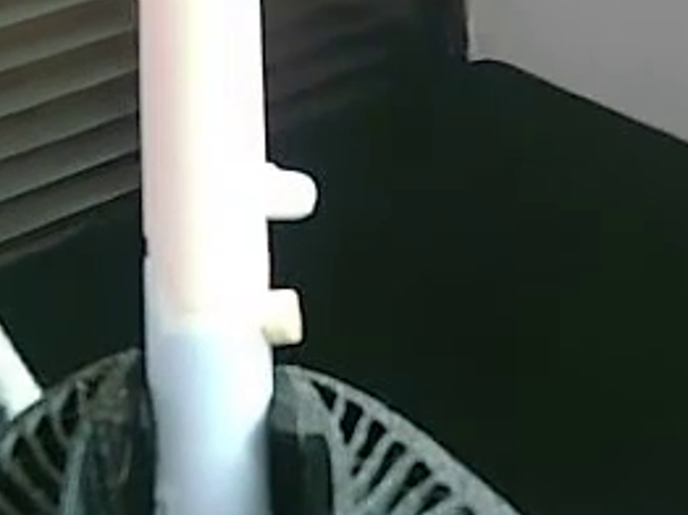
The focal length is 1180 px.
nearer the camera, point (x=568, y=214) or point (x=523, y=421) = point (x=523, y=421)
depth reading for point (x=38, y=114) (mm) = 622
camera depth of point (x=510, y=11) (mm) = 703
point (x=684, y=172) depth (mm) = 629
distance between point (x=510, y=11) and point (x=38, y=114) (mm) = 283
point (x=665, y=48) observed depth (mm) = 614
